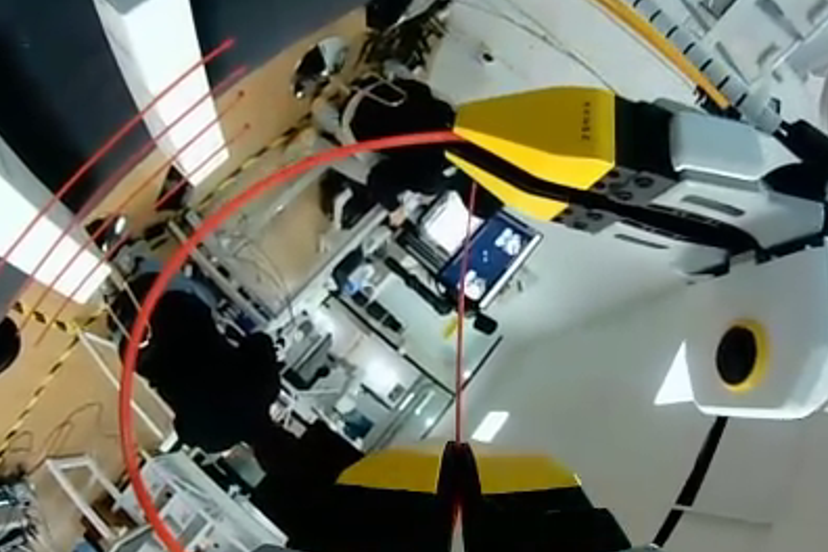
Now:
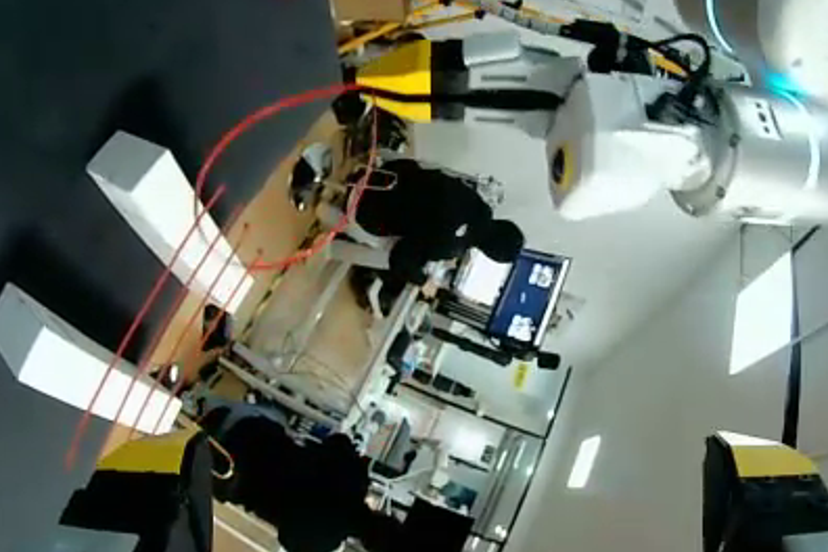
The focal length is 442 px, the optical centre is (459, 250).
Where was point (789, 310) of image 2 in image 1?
hidden
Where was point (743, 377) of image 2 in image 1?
[666, 411]
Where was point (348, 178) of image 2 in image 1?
[355, 82]
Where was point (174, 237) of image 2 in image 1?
[157, 82]
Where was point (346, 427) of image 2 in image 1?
[272, 328]
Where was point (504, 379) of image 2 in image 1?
[436, 327]
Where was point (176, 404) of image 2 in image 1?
[107, 266]
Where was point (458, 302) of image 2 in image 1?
[420, 238]
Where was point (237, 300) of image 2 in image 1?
[206, 170]
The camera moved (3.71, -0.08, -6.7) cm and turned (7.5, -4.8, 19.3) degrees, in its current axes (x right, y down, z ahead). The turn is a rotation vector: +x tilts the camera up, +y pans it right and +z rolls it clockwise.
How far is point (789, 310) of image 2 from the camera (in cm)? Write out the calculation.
Same point in image 1: hidden, so can't triangulate
Depth ≈ 185.3 cm
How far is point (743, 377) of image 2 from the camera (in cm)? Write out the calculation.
Same point in image 1: (666, 411)
Lens distortion: too large to triangulate
Depth ≈ 209.3 cm
